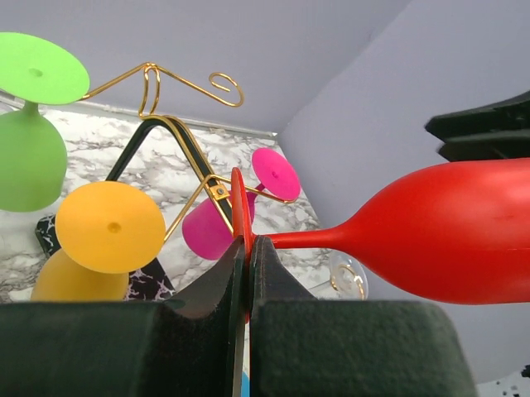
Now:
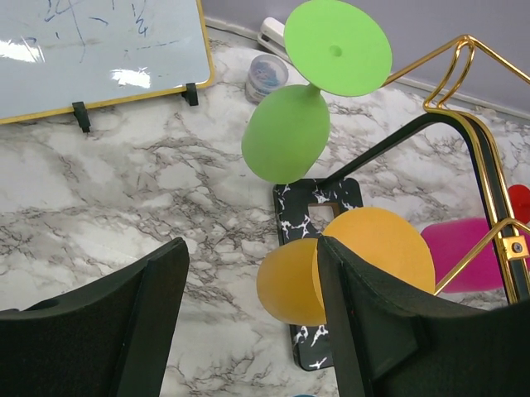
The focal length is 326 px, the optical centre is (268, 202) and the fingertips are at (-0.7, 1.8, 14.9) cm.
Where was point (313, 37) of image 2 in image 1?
[9, 61]
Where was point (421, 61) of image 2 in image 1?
[116, 81]
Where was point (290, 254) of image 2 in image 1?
[55, 263]
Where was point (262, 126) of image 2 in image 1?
out of view
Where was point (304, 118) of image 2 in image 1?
[30, 137]
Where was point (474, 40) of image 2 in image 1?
[155, 65]
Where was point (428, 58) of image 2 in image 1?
[121, 78]
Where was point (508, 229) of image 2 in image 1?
[213, 182]
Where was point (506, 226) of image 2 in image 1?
[210, 179]
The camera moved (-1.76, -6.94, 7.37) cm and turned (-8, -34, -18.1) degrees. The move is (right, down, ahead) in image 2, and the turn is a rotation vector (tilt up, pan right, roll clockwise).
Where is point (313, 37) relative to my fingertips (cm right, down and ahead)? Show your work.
Same point in image 1: (9, 61)
Lens distortion: small
With the camera's turn undone = (9, 61) rotated by (8, 34, 18.1) degrees = (284, 0)
Parallax in y = 0 - 37 = -37 px
Pixels from centre = 0 - 202 = -202 px
Depth = (focal length * move down - pixels from centre * move ahead) / parallax = (326 * (-6.94) - (-202) * 7.37) / (-37) = (-2262.44 - (-1488.74)) / (-37) = -773.7 / (-37) = 20.9 cm
Right of the camera ~ 2.9 cm
Down from the camera ~ -10.8 cm
Offset = (right, down, depth) - fingertips = (2.9, -10.8, 20.9) - (-0.7, 1.8, 14.9) = (3.6, -12.6, 6.0) cm
Would the fingertips close on that exact spot? no
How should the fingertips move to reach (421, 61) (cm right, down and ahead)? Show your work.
Same point in image 1: (116, 81)
Lens distortion: too large to triangulate
Depth ~ 23.2 cm
Right of the camera ~ 11.1 cm
Down from the camera ~ -10.2 cm
Offset = (right, down, depth) - fingertips = (11.1, -10.2, 23.2) - (-0.7, 1.8, 14.9) = (11.8, -12.0, 8.3) cm
Would the fingertips close on that exact spot? no
